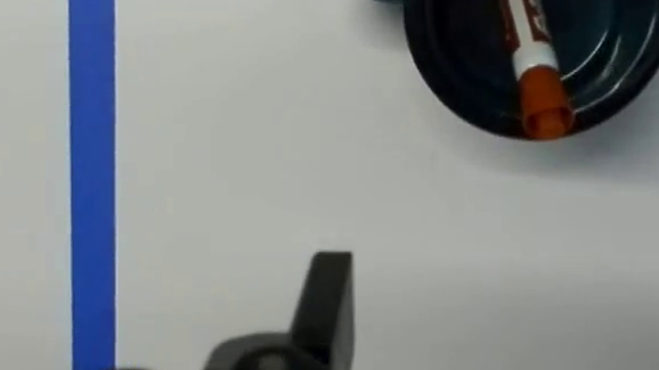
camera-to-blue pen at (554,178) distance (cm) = not in frame
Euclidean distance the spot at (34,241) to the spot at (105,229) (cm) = 4.0
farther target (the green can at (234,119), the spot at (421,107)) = green can not found
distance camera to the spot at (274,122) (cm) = 42.5
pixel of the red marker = (527,17)
